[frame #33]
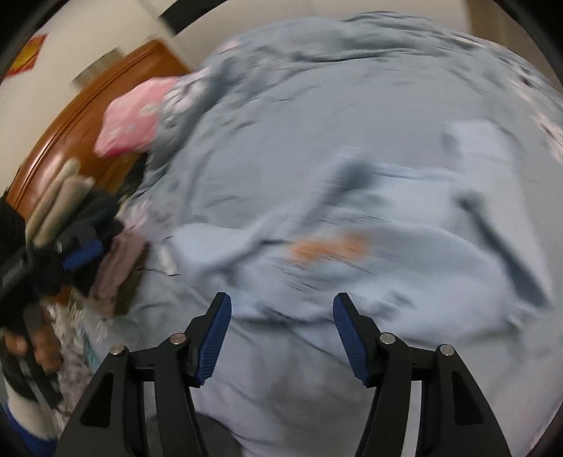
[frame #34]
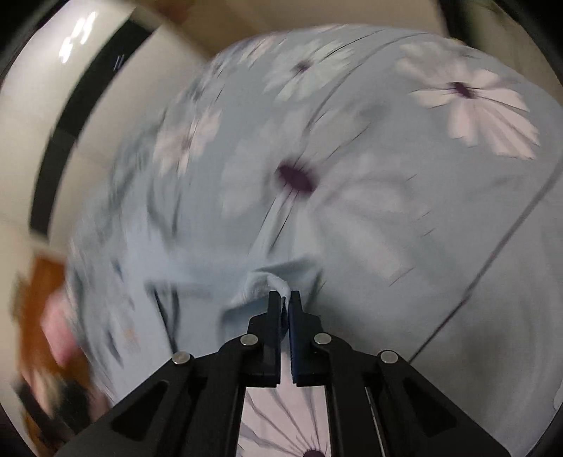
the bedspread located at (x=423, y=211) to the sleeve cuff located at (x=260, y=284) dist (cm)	13
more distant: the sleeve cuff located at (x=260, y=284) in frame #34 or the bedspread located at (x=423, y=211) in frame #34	sleeve cuff
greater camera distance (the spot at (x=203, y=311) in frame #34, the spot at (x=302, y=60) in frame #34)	spot at (x=302, y=60) in frame #34
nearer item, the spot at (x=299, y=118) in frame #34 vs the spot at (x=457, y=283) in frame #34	spot at (x=457, y=283) in frame #34
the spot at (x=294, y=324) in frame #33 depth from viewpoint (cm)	21
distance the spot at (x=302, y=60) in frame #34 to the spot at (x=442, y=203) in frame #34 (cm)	32
